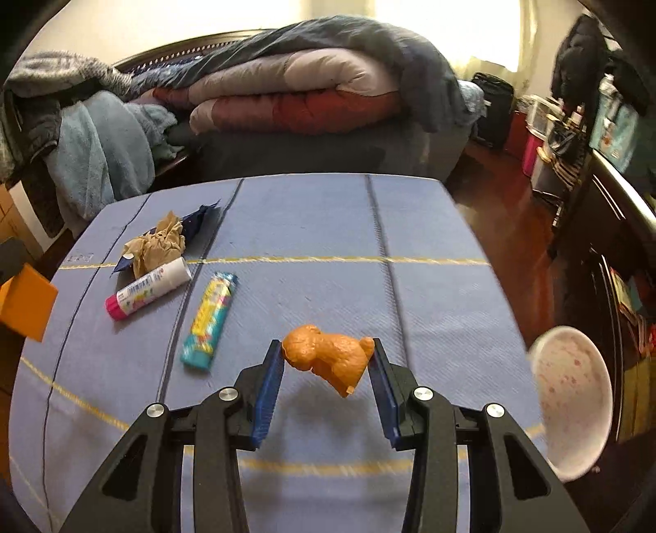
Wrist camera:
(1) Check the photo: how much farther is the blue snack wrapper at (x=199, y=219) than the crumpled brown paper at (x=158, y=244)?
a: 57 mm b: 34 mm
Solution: b
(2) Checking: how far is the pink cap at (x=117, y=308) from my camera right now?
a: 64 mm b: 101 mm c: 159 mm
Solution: c
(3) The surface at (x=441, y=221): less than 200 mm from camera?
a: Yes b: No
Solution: b
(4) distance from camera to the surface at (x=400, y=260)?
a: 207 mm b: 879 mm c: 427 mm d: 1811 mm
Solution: a
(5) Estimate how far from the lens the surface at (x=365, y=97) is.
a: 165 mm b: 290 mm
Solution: b
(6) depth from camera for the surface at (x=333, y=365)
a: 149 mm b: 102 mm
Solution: b
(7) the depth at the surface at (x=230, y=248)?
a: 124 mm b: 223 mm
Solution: b
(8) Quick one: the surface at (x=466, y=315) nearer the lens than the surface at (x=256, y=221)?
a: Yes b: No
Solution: a
